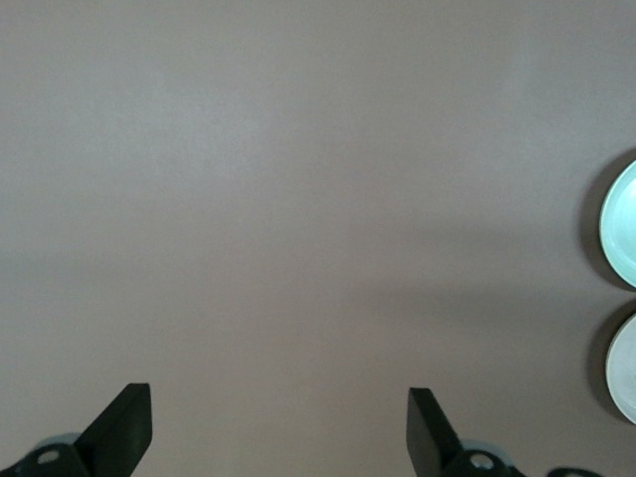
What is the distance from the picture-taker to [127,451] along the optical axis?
0.425 ft

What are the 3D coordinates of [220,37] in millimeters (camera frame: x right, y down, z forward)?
(-126, -258, 559)

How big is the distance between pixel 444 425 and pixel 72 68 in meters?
0.637

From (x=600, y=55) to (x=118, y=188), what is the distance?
25.47 inches

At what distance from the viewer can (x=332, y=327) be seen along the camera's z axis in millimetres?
612

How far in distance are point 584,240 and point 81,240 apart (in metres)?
0.688

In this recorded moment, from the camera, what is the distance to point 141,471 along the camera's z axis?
655mm

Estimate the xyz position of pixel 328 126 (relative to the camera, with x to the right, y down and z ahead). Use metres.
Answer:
(0.013, -0.146, 0.572)

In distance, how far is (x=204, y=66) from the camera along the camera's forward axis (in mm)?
564

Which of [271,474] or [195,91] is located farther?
[271,474]

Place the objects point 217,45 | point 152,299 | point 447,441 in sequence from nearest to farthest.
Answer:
point 447,441, point 217,45, point 152,299

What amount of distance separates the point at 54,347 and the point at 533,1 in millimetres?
800

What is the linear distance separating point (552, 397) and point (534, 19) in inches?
19.98

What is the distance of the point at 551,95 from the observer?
56.0 centimetres

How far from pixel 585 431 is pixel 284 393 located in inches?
17.18

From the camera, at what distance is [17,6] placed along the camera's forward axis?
1.831 ft

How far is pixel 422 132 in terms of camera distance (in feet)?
1.871

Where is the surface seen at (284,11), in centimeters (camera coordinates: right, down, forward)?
(-4.3, -28.7, 55.2)

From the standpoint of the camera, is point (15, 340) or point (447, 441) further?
point (15, 340)

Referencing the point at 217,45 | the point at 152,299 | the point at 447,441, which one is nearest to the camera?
the point at 447,441

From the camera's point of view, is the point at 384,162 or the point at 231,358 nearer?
the point at 384,162

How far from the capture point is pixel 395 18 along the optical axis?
0.551m

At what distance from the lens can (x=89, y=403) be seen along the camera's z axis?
25.17 inches
